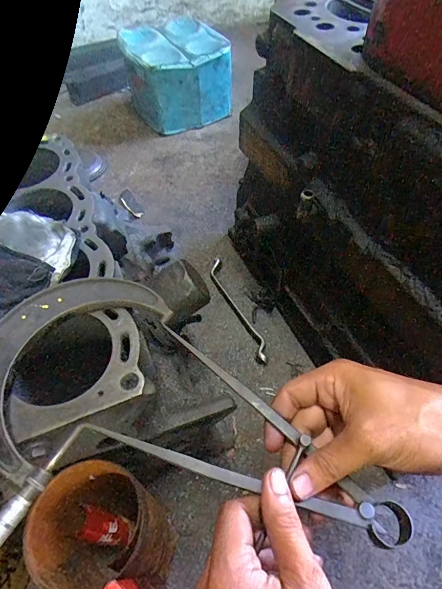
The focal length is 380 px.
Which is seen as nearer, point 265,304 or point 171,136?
point 265,304

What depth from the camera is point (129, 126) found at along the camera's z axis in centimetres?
101.7

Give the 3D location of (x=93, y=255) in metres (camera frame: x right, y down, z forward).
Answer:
(-0.128, -0.039, 0.381)

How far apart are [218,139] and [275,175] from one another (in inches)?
19.37

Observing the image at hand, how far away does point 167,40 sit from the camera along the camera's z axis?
3.044 ft

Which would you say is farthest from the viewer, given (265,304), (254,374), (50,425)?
(265,304)

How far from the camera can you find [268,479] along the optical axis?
231mm

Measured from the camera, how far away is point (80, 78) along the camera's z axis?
42.37 inches

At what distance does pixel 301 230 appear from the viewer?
512mm

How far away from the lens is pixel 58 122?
3.371 ft

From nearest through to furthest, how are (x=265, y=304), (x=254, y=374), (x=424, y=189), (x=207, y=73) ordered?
(x=424, y=189), (x=254, y=374), (x=265, y=304), (x=207, y=73)

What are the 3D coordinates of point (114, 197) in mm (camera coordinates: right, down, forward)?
(-240, -219, 852)

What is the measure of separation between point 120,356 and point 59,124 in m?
0.949

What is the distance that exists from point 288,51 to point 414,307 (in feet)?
1.052

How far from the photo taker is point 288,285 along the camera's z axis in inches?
23.33

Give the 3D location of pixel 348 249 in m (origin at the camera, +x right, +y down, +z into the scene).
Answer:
(0.147, -0.052, 0.437)

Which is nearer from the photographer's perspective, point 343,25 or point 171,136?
point 343,25

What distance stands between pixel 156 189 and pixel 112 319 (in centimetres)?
58.4

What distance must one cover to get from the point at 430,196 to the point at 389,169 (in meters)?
0.057

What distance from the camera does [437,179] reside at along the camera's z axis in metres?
0.318

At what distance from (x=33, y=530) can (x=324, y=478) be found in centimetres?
24.8

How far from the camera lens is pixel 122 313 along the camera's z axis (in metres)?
0.336
